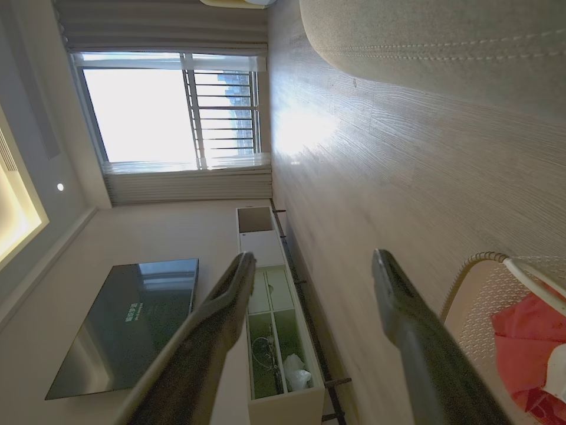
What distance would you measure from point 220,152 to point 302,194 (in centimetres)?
198.9

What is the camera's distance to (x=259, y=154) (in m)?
3.747

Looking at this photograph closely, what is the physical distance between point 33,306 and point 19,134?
164.0 cm

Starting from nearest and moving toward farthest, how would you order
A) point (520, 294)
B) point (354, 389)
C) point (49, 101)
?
point (520, 294), point (354, 389), point (49, 101)

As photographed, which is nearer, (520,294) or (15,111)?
(520,294)

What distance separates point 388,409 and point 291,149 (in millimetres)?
1849

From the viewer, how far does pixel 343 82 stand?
3.811 feet

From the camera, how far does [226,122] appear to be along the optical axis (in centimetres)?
362.6

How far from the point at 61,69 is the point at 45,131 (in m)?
0.653

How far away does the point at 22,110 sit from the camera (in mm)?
2935

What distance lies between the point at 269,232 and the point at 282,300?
0.745 metres

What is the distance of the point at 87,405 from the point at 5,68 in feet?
9.780

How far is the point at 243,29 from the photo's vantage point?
3091 mm

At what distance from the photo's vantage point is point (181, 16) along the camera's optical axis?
2998 millimetres

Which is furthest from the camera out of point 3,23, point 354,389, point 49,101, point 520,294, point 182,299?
point 49,101

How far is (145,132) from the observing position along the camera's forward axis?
3567 mm

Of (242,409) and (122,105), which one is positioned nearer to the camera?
(242,409)

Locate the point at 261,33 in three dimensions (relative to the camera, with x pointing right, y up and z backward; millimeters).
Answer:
(-225, 1901, -3120)

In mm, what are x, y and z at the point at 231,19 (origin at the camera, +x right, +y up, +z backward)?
(-528, 1991, -3046)

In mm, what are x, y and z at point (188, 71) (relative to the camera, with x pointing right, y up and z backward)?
(-1042, 1566, -3335)

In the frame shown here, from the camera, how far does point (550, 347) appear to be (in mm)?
362

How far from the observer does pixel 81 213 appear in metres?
3.557

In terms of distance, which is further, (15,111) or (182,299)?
(15,111)
